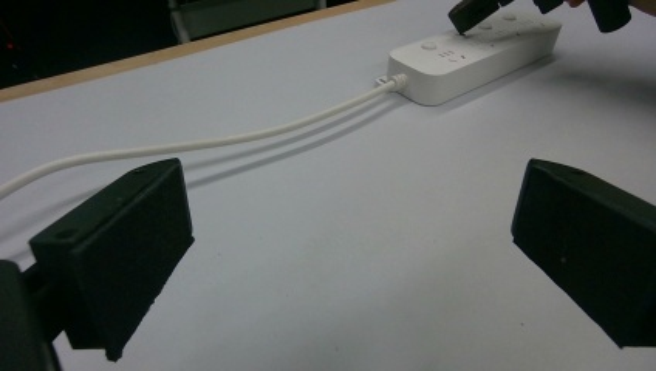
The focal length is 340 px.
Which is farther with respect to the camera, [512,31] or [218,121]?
[512,31]

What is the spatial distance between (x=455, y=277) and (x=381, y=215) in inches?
2.34

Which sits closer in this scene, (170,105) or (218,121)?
(218,121)

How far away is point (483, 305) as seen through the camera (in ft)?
0.57

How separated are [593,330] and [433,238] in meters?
0.09

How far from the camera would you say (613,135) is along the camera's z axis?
27.0 centimetres

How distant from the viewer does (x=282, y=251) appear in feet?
0.67

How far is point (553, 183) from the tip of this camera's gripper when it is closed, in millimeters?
54

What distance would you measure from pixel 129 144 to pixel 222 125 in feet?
0.27

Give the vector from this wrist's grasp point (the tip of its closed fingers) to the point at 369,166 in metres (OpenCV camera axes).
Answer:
(0.021, -0.017, 0.146)

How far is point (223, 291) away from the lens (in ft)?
0.61

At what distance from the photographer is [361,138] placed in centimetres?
28.4

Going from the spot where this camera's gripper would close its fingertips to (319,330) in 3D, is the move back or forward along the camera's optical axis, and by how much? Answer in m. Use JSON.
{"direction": "forward", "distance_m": 0.058}

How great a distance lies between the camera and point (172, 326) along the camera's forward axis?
17.4 centimetres

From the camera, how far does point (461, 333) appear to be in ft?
0.54

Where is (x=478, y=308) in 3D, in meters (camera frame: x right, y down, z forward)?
(0.078, 0.064, 0.173)

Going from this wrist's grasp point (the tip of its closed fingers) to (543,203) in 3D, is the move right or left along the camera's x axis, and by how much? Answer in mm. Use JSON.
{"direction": "right", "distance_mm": 43}

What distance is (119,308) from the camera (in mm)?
62

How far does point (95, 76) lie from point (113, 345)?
0.46 meters

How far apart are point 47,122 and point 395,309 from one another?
37.4 cm

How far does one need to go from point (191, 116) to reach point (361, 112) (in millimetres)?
163

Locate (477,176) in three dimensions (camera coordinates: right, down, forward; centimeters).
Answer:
(10.8, -0.6, 24.3)

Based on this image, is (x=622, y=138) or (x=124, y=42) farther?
(x=124, y=42)

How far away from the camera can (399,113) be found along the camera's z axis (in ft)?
1.01

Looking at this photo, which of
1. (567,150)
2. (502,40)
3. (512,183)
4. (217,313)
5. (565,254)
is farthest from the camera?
(502,40)

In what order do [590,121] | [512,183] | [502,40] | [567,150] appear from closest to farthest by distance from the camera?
[512,183] < [567,150] < [590,121] < [502,40]

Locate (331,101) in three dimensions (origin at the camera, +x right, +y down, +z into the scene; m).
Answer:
(0.004, -0.083, 0.330)
